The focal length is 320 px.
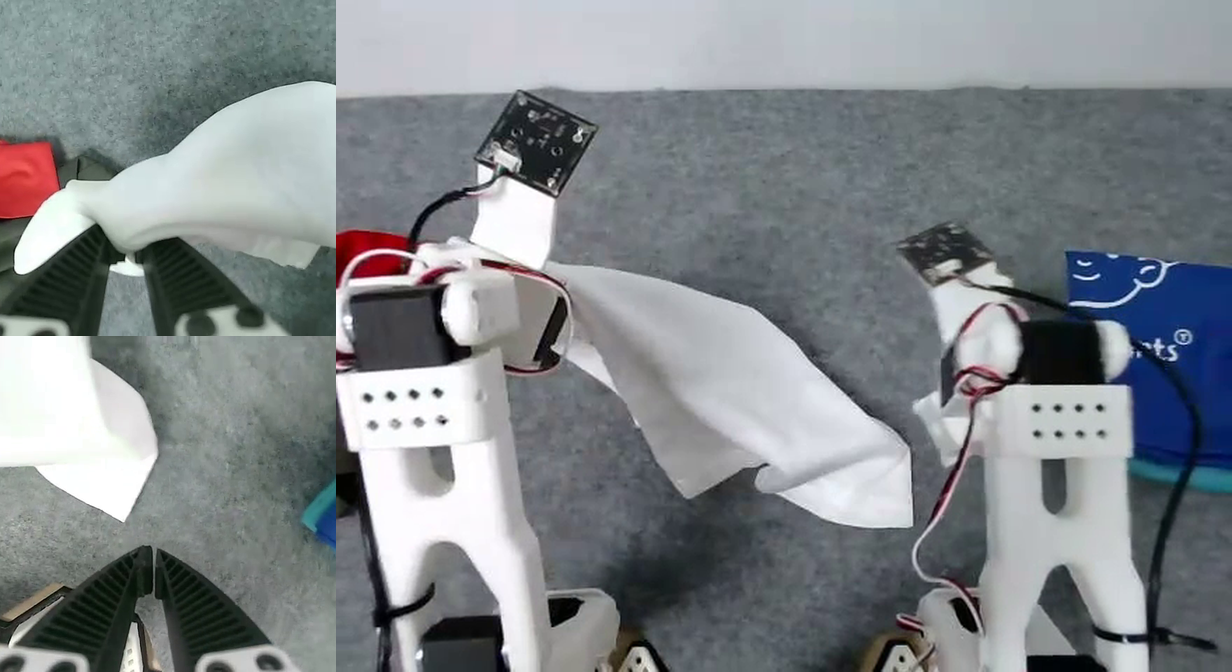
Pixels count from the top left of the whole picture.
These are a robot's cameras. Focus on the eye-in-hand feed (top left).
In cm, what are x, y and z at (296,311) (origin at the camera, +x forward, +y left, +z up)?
(27.7, -10.8, -12.2)

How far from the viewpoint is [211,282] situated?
0.301 feet

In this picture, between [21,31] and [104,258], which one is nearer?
[104,258]

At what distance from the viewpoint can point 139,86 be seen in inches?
12.54

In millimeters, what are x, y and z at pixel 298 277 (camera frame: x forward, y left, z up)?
(279, -111, -93)

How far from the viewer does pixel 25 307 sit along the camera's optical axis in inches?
3.08

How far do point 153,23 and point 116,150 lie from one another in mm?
135

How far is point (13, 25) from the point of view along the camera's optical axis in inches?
13.83

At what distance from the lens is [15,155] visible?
30.5cm

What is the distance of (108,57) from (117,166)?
0.116 metres

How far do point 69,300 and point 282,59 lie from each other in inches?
11.21

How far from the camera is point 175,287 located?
9.2 centimetres

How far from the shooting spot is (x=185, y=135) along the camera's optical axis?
306 millimetres

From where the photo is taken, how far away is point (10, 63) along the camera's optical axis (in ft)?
1.138

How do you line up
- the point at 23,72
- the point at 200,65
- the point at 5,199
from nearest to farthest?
1. the point at 5,199
2. the point at 200,65
3. the point at 23,72

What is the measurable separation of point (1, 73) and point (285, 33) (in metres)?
0.301

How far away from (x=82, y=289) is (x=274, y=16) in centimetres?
30.3

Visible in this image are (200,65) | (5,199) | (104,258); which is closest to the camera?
(104,258)

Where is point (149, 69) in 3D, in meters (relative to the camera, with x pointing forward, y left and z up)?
(0.319, 0.019, 0.100)

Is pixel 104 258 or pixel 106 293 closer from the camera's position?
pixel 104 258

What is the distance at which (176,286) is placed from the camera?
0.092 meters

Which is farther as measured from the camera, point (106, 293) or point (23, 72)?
point (23, 72)

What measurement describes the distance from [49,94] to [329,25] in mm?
279
